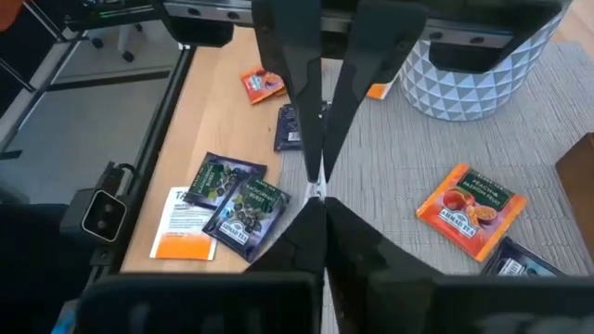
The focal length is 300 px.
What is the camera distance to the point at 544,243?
0.251 m

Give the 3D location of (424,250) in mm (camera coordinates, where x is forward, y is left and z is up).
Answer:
(265, -114, -75)

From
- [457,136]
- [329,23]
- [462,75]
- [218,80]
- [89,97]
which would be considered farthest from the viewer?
[89,97]

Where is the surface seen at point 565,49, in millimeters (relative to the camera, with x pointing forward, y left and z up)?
(362, -326, 141)

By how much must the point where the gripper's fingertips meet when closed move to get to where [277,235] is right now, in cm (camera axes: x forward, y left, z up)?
(18.6, 2.9, -4.9)

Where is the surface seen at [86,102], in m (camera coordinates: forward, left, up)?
(1.719, 1.207, 0.365)

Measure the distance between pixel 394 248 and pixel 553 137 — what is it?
0.336 meters

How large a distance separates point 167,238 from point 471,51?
303mm

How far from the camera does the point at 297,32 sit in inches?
5.07

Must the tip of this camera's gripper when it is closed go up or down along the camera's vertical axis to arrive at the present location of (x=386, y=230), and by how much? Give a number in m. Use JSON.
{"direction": "down", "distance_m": 0.042}

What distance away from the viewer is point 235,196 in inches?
12.40

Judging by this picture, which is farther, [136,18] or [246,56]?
[136,18]

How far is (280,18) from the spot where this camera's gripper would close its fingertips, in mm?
84

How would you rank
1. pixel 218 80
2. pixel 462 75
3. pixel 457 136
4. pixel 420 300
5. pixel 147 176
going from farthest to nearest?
pixel 218 80, pixel 147 176, pixel 457 136, pixel 462 75, pixel 420 300

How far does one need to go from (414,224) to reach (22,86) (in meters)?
2.438

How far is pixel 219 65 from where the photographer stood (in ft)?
1.510

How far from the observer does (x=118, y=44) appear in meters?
1.970

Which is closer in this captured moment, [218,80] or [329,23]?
[329,23]

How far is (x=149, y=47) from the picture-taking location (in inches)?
75.60

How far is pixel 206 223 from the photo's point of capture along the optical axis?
1.009 ft

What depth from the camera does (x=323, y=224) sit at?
0.269ft

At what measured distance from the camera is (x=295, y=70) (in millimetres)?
131

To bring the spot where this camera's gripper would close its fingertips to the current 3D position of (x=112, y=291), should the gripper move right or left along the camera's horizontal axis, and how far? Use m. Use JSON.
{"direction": "left", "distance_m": 0.031}

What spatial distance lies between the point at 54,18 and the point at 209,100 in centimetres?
250.4

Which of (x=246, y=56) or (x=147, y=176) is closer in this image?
(x=147, y=176)

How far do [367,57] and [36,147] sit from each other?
2024mm

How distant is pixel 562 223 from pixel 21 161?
2089mm
